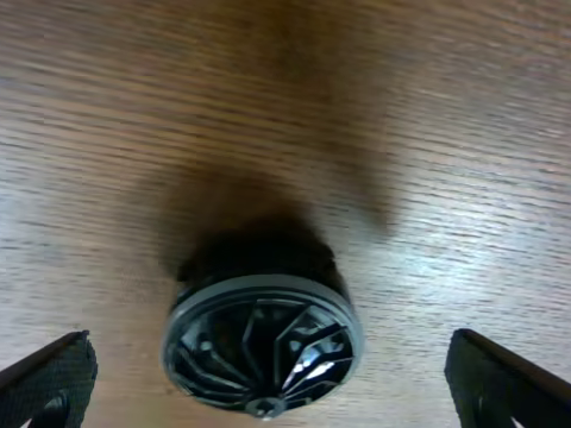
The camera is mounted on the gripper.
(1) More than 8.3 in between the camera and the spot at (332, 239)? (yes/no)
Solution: no
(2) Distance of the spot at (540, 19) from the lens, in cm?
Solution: ~8.0 cm
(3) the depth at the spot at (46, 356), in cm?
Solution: ~7.6 cm
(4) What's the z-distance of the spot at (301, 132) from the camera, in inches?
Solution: ~3.5 in
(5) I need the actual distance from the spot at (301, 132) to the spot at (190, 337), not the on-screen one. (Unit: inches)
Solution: ~2.1 in
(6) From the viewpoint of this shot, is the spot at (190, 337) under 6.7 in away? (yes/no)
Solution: yes
